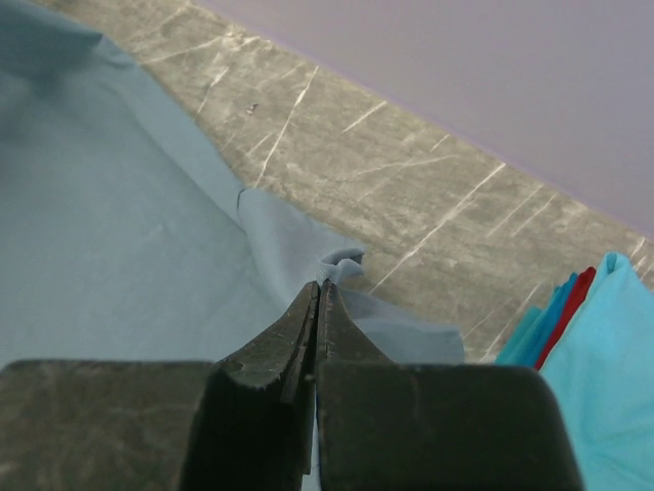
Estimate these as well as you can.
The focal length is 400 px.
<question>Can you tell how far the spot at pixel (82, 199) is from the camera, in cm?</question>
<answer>42.0 centimetres</answer>
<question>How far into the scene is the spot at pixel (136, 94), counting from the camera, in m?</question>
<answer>0.460 metres</answer>
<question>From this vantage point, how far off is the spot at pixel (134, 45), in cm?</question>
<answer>48.1 centimetres</answer>
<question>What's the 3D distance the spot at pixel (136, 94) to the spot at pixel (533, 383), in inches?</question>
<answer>20.7 inches</answer>
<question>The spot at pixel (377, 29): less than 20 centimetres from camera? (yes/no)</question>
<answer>No</answer>
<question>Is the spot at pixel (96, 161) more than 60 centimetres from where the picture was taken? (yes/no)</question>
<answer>No</answer>
